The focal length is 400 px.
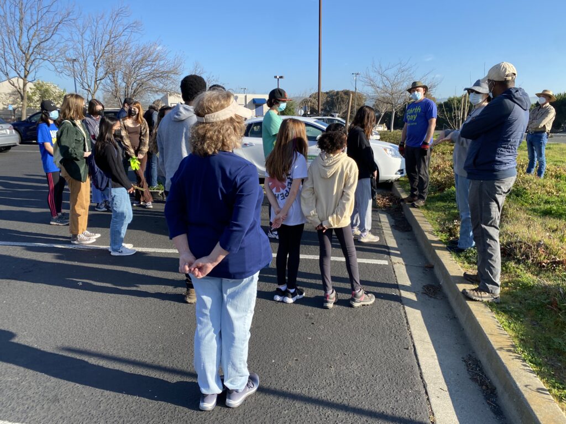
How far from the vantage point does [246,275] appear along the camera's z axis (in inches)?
88.1

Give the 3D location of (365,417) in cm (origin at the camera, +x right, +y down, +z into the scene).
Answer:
(49, 123, 240)

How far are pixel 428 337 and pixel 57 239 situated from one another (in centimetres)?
499

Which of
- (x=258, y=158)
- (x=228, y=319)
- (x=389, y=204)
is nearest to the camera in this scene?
(x=228, y=319)

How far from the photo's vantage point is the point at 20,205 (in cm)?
759

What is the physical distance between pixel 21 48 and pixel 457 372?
1247 inches

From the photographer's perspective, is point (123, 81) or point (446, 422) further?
point (123, 81)

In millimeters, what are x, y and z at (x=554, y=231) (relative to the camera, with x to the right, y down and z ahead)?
(3398, 239, 5031)

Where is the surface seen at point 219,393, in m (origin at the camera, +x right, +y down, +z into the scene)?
(-0.40, 1.14, 2.51)

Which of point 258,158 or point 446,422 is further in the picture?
point 258,158

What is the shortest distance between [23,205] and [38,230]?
2007mm

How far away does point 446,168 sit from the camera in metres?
9.05

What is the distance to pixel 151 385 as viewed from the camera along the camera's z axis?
266cm

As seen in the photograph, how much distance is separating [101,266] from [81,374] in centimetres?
208

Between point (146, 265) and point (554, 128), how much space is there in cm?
3567

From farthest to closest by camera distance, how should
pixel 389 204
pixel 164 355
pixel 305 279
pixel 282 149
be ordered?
pixel 389 204
pixel 305 279
pixel 282 149
pixel 164 355

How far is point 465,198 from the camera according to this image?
479cm

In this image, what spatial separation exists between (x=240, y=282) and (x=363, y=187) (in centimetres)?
328

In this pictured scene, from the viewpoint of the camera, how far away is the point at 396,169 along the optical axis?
28.1ft

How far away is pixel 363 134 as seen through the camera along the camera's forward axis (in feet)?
16.4

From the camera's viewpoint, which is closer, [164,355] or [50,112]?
[164,355]

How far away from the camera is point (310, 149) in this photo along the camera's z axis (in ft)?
27.1

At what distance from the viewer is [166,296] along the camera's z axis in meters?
3.94
